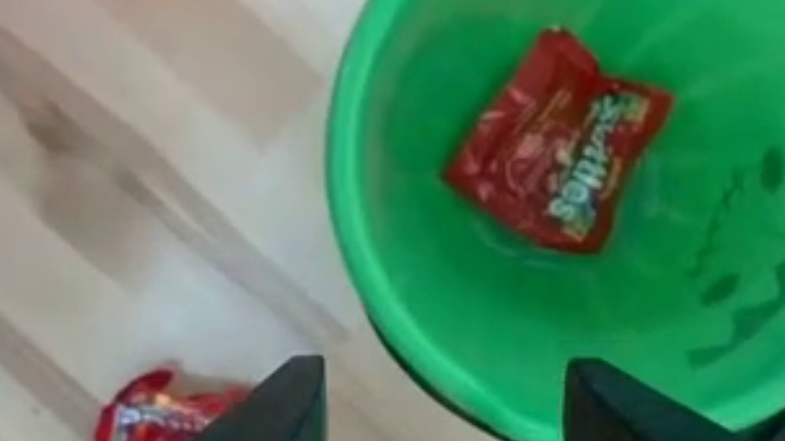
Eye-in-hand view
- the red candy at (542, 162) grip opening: 0.063 meters.
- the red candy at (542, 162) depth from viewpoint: 0.349 meters.
